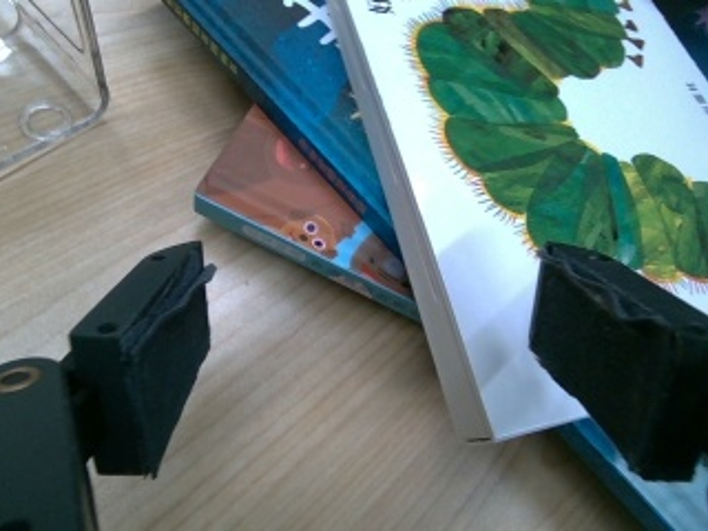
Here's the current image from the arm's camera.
**Question:** Compared with the spot at <448, 290>, is the spot at <357, 463> closer to the camera?
**Answer:** No

**Question:** 10 inches — is the white cover seen at <540, 167> closer than that to the camera?
**Answer:** Yes

**Question:** Find the distance between the spot at <286, 231> and the camera. (Unit: inches) Roughly is fine. Just the number.
**Answer:** 5

**Question:** distance from the spot at <293, 65> to the white cover seen at <540, 167>? (Unit: inches) Roughly is fine. Just the number.
**Answer:** 3

**Question:** Which one is less deep in the scene, the spot at <414, 264> or the spot at <293, 65>?
**Answer:** spot at <414, 264>

